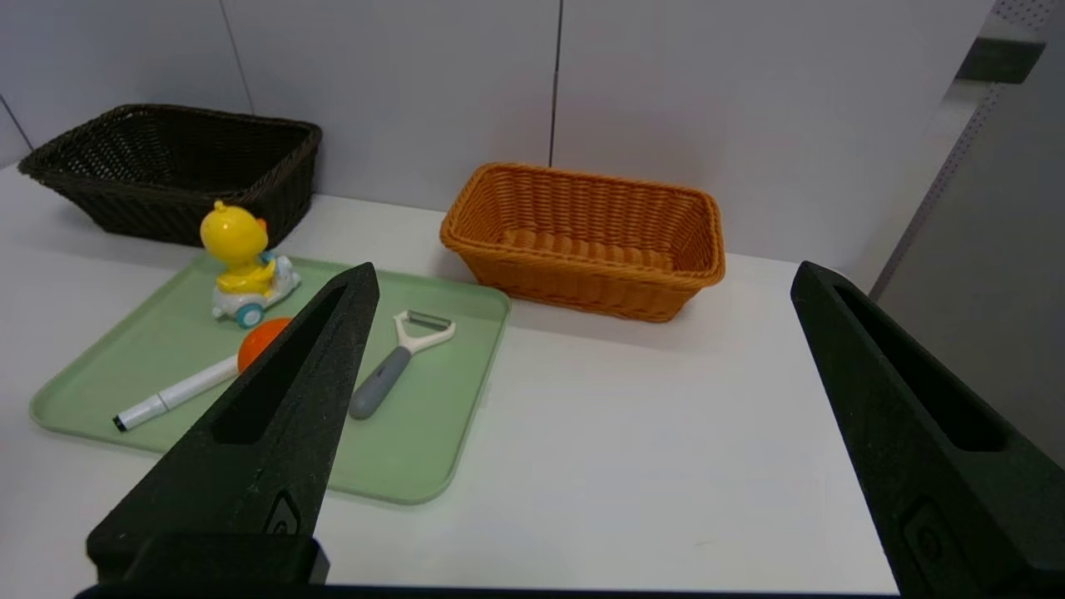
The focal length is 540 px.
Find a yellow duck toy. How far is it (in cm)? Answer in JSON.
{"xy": [235, 238], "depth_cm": 50.4}
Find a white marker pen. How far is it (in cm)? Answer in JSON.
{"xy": [216, 373], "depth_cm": 48.8}
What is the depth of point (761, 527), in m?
0.41
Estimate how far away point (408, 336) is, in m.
0.53
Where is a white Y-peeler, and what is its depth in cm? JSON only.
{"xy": [375, 388], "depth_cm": 47.3}
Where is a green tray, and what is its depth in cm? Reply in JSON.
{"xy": [401, 448], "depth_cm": 45.0}
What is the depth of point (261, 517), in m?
0.07
